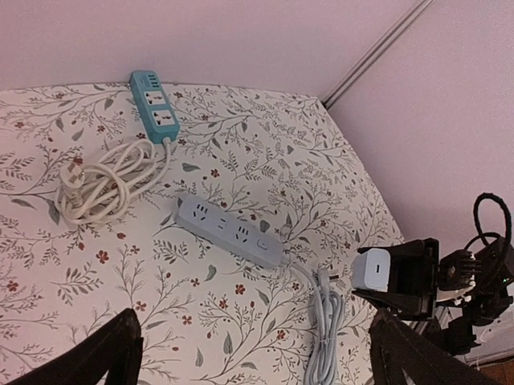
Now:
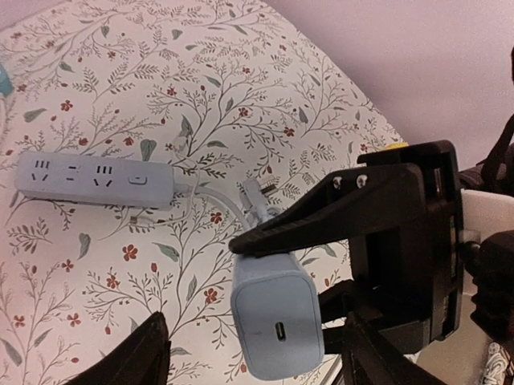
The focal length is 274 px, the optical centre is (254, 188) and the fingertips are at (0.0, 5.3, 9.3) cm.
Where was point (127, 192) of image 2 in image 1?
[254, 251]
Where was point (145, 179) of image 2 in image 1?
[267, 246]
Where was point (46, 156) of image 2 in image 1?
[205, 204]
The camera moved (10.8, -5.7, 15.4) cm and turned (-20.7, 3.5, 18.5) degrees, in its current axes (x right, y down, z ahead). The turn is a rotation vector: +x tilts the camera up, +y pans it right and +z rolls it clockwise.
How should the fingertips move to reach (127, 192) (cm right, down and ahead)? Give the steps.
In image 1: (254, 251)
Lens distortion: too large to triangulate
Estimated depth ≈ 25.1 cm
Right of the camera ≈ -12.6 cm
Down from the camera ≈ 0.5 cm
Offset = (right, down, depth) - fingertips = (-12.6, 0.5, 25.1) - (0.0, 5.3, 9.3) = (-12.6, -4.8, 15.8) cm
Would closing now pinch that exact spot? no
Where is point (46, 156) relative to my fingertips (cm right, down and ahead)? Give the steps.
In image 1: (205, 204)
Lens distortion: too large to triangulate
Estimated depth ≈ 22.4 cm
Right of the camera ≈ -21.4 cm
Down from the camera ≈ -3.3 cm
Offset = (right, down, depth) - fingertips = (-21.4, -3.3, 22.4) - (0.0, 5.3, 9.3) = (-21.4, -8.6, 13.1) cm
Would closing now pinch that exact spot? no
